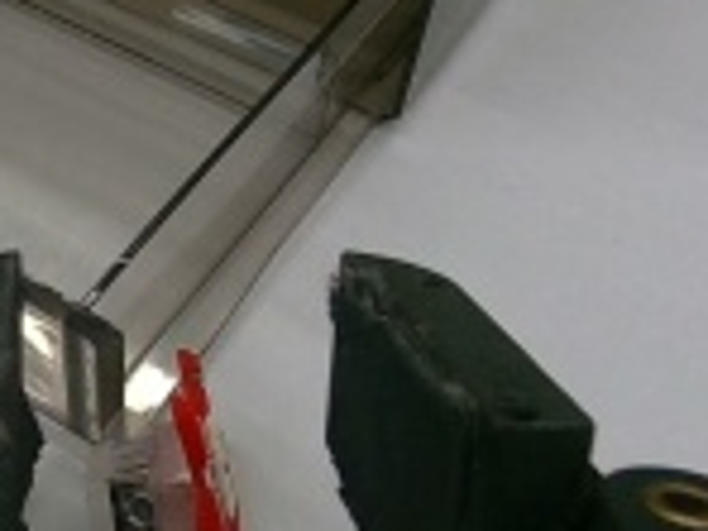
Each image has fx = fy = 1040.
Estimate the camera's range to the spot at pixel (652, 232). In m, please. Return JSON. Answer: {"value_m": 0.178}
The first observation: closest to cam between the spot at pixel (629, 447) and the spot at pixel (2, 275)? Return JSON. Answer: {"value": "spot at pixel (2, 275)"}
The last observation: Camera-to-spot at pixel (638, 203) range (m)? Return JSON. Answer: {"value_m": 0.181}
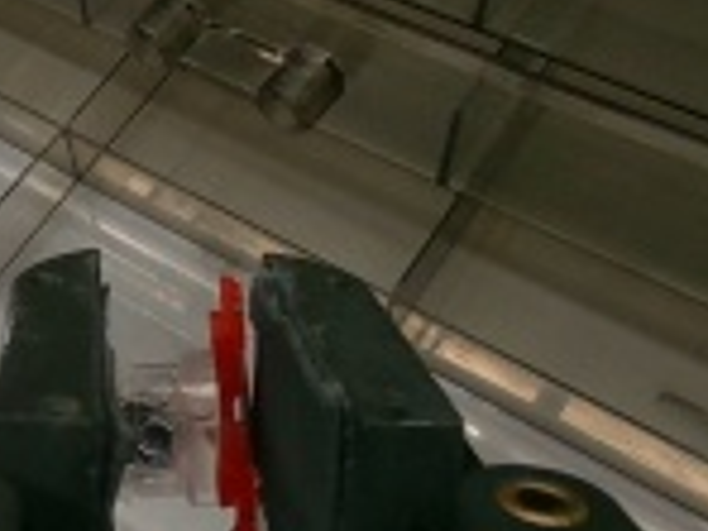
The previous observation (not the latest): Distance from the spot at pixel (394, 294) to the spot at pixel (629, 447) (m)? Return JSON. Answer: {"value_m": 0.076}
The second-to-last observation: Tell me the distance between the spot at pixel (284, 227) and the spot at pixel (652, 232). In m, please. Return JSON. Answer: {"value_m": 0.058}
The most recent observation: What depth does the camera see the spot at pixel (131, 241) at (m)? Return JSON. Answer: {"value_m": 0.207}
